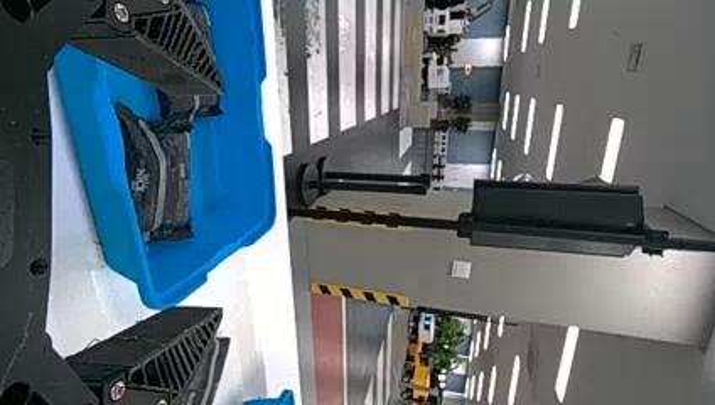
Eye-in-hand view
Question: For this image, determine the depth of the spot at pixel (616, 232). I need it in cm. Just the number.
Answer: 157.6

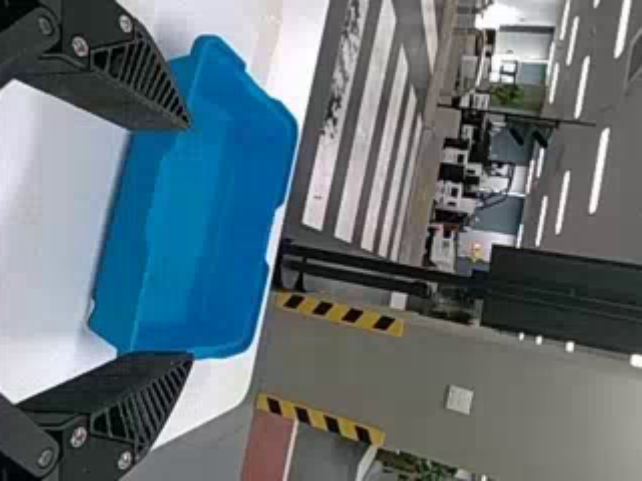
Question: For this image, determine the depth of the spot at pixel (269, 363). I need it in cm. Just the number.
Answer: 269.1

